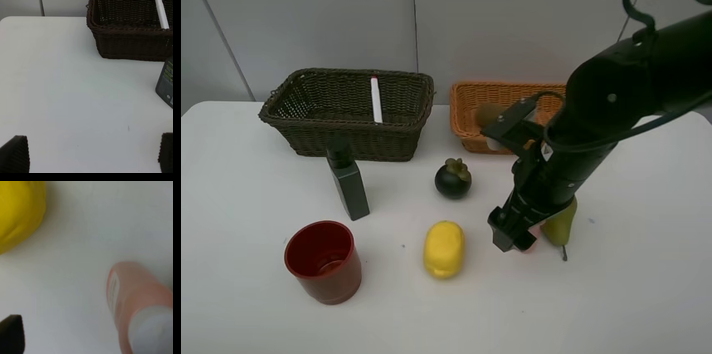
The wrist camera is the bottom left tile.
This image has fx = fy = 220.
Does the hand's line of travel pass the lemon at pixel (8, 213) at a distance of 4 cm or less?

No

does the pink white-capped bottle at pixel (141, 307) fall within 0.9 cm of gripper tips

No

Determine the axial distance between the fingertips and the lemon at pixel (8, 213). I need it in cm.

Approximately 3.4 cm

